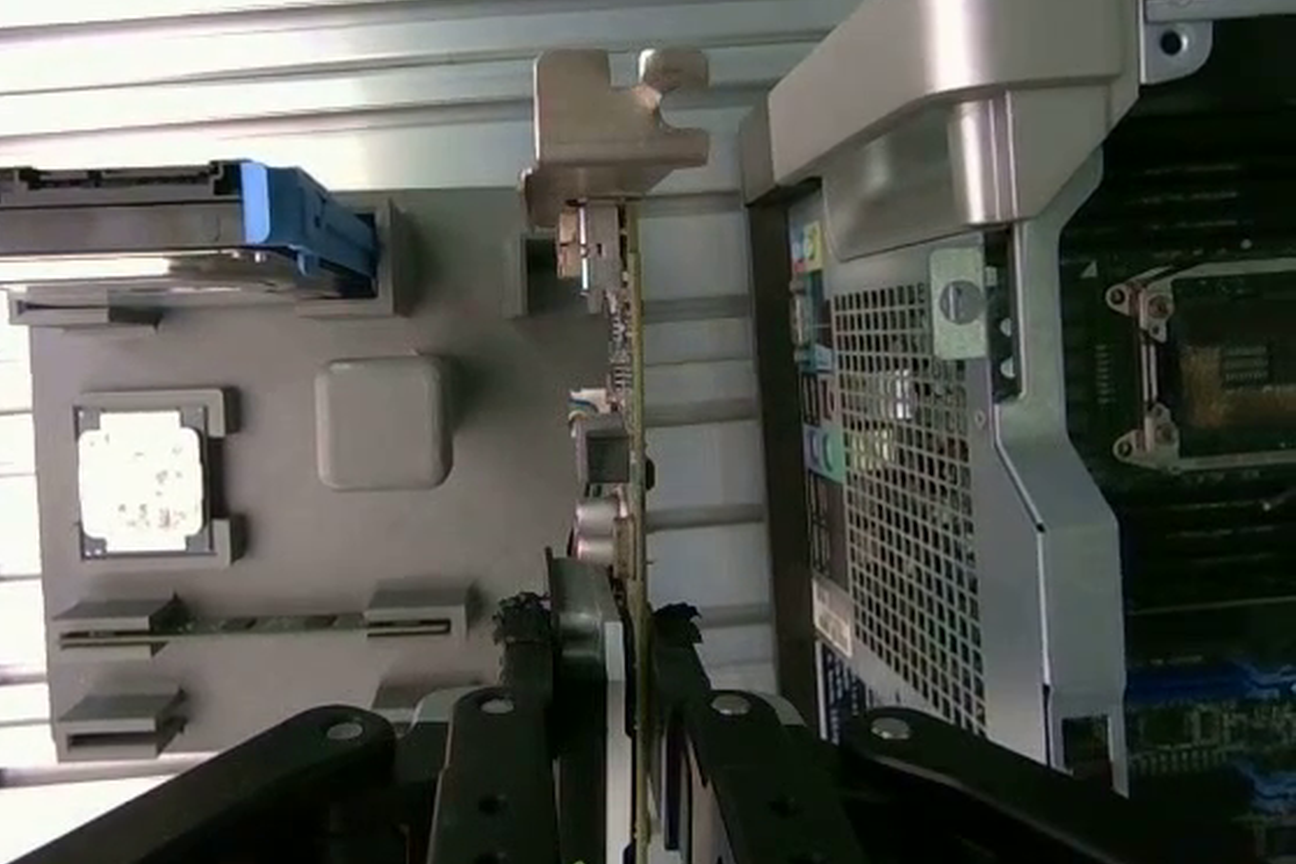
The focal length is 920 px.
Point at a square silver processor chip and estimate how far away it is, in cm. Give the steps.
Location: (142, 484)
Edges: (139, 411), (144, 552)
Size in the image = √((144 - 139)² + (552 - 411)²) = 141 px
Physical size ≈ 5.1 cm
Distance from the camera = focal length · physical size / size in the image = 920 · 5.1 / 141 = 33.3 cm
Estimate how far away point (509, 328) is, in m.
0.341
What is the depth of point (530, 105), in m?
0.342
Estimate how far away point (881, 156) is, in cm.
24.8
